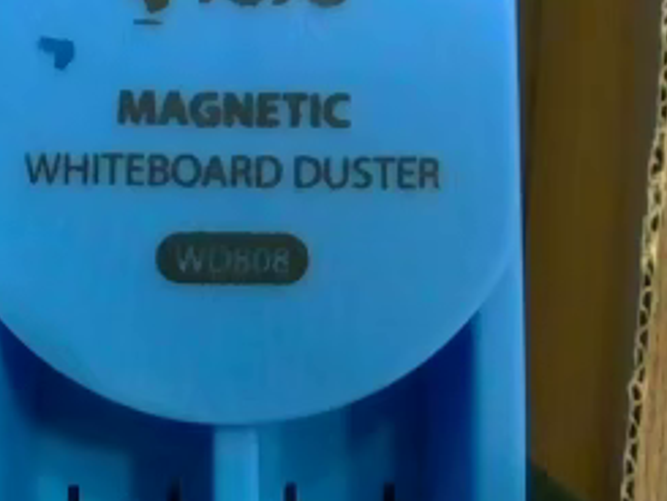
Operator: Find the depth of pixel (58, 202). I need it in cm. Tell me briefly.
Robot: Pixel (58, 202) sits 7.1 cm from the camera.
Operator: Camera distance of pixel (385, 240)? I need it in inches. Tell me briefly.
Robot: Pixel (385, 240) lies at roughly 2.9 in from the camera.
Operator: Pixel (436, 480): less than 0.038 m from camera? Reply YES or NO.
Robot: NO
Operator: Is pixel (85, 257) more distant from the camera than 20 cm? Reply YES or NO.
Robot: NO
